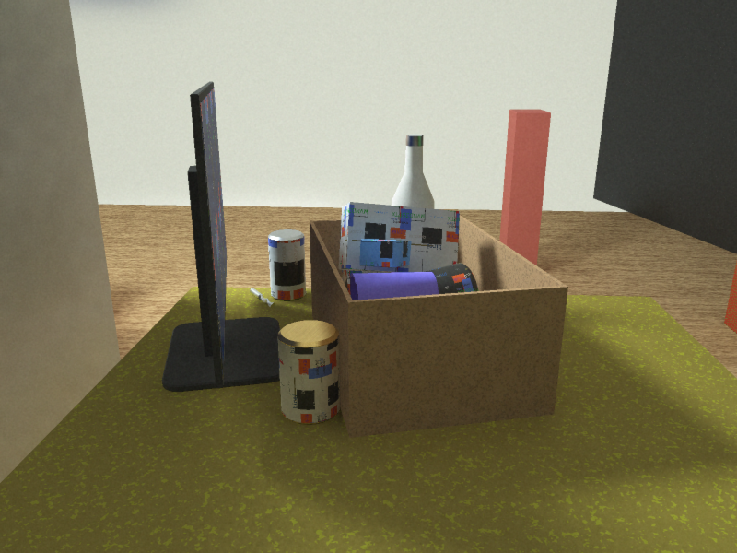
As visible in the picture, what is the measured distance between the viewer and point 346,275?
0.942 m

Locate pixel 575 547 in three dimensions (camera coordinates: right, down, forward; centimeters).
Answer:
(18.8, 24.5, 55.7)

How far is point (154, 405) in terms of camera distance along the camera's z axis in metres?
0.787

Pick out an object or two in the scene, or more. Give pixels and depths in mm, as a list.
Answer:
- monitor [241, 335]: 971 mm
- can [286, 264]: 1112 mm
- box [400, 225]: 893 mm

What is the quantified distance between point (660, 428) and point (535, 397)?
5.97 inches

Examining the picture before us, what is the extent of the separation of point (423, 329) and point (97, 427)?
1.347ft

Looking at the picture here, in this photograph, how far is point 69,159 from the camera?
108.1cm

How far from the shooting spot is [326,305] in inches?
33.81

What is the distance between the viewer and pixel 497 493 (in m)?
0.627

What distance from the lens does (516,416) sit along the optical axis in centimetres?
75.9

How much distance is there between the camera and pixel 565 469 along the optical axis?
0.664m

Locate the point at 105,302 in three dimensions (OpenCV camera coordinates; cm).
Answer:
(-52.4, 5.2, 122.2)

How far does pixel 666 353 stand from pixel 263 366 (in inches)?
23.83

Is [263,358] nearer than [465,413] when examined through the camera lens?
No

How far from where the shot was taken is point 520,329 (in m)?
0.720

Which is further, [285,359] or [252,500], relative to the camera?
[285,359]

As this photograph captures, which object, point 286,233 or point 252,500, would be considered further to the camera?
point 286,233

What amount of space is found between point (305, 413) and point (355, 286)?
17.6cm
